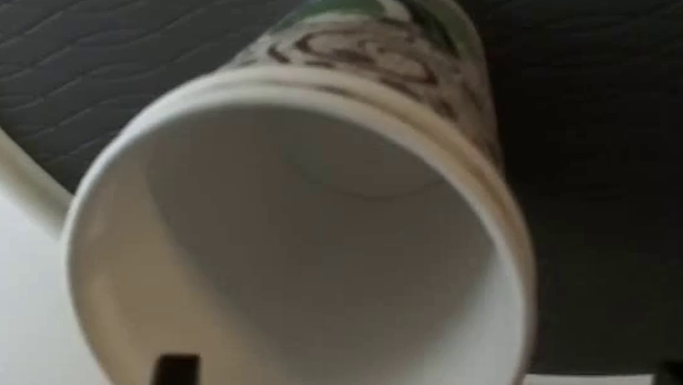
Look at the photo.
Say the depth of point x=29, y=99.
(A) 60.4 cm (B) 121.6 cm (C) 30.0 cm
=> (C)
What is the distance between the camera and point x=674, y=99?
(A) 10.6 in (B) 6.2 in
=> (A)
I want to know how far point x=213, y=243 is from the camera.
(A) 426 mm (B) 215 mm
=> (B)
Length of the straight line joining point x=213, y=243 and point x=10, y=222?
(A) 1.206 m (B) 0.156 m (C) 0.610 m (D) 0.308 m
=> (B)
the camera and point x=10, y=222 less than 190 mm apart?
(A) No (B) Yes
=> (A)
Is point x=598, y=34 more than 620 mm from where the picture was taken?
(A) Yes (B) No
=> (B)
